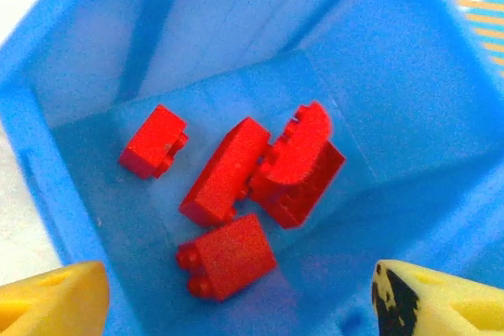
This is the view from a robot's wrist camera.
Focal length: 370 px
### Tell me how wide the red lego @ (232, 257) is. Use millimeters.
32

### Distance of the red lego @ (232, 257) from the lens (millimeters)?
187

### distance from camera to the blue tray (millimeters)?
203

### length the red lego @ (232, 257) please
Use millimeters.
45

